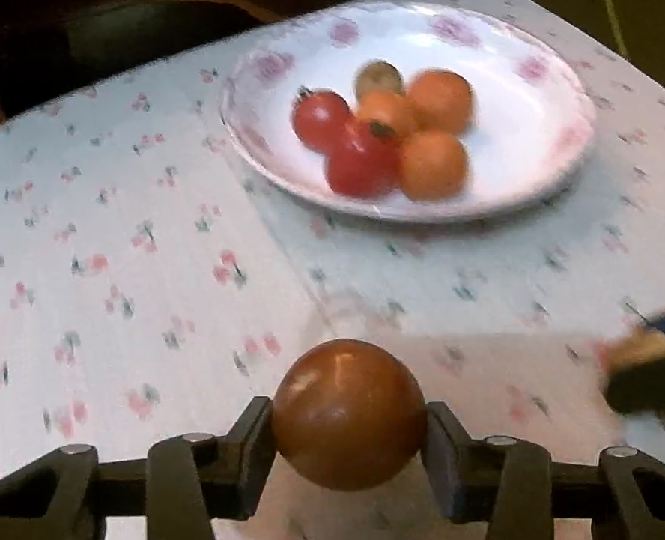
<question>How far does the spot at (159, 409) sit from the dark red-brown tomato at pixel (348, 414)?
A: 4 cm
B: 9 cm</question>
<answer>B</answer>
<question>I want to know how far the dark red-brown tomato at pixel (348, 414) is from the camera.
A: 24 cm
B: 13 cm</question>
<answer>B</answer>
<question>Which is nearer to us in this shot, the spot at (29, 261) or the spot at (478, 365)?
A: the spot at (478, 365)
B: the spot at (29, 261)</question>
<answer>A</answer>
